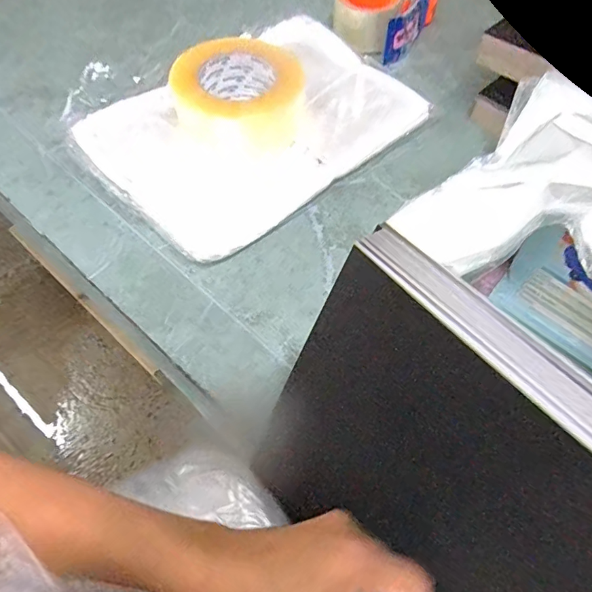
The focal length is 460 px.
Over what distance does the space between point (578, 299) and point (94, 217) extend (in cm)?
47.0

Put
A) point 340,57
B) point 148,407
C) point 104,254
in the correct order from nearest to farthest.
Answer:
1. point 104,254
2. point 340,57
3. point 148,407

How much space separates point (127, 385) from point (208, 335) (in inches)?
38.73

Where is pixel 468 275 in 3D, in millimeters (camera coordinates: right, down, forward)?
(152, -17, 392)

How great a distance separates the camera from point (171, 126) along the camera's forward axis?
1.752ft

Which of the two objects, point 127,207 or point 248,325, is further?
point 127,207

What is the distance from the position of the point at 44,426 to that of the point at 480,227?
125.8 centimetres

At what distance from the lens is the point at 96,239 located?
470 millimetres

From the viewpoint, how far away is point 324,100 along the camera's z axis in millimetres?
557

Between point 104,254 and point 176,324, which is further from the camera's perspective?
point 104,254

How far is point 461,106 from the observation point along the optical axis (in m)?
0.580

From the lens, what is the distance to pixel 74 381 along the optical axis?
4.352ft

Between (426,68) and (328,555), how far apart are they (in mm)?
642

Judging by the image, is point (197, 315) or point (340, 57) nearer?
point (197, 315)

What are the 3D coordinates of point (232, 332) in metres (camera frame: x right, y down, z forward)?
(-0.056, 0.034, 0.410)

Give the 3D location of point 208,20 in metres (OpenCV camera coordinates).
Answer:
(-0.120, -0.385, 0.694)

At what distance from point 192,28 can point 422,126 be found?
1.180 ft

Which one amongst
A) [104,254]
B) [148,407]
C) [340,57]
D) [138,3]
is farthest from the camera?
[148,407]

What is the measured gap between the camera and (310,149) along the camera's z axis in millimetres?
514

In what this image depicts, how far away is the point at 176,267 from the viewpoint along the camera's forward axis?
1.450 feet

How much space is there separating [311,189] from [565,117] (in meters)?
0.246

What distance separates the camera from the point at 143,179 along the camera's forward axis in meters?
0.522

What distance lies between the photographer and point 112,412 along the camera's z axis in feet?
4.102
